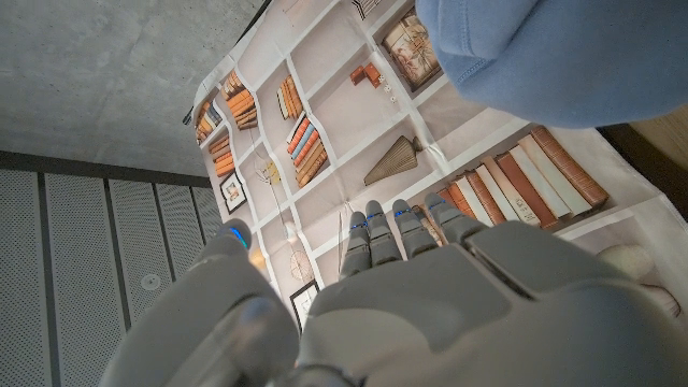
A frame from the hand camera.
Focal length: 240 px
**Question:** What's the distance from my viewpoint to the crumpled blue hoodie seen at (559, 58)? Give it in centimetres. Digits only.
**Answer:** 12.1

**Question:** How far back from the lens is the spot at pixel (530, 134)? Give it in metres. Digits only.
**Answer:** 0.377

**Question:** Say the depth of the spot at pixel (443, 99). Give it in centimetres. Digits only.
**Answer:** 45.3

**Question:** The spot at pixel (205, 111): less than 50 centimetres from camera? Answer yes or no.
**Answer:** No

